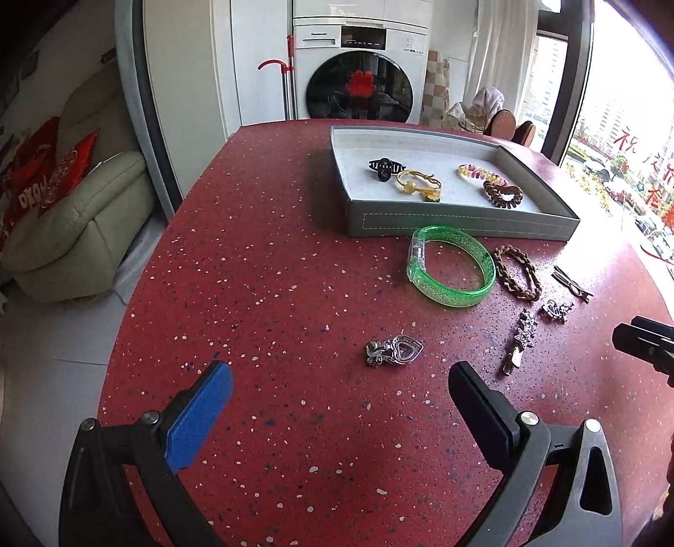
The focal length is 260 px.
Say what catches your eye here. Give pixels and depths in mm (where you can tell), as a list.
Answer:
- braided beige band (516, 272)
- green bangle (451, 265)
- brown coil tie (501, 192)
- yellow hair tie (417, 183)
- pastel coil tie (478, 171)
- star clip (520, 341): 142 mm

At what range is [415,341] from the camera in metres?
0.15

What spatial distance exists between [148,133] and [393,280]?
107.1 centimetres

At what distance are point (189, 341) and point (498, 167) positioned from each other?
470 mm

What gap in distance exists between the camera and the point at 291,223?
225mm

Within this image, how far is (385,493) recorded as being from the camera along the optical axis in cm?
9.9

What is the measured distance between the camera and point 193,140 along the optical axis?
0.74 meters

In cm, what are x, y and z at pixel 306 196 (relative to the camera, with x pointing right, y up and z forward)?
(-3.4, 9.3, 25.4)

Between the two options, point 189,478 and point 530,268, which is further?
point 530,268

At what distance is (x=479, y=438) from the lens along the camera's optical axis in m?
0.07

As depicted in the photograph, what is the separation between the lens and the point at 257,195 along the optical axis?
0.26 metres

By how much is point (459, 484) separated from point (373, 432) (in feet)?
0.19

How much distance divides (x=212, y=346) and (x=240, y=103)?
3.956ft

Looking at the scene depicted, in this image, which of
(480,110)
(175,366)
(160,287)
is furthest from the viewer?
(480,110)

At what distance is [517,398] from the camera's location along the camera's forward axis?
4.96 inches

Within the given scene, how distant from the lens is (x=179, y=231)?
8.86 inches

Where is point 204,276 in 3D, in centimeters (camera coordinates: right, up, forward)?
(-10.9, 0.9, 18.8)

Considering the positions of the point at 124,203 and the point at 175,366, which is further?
the point at 124,203
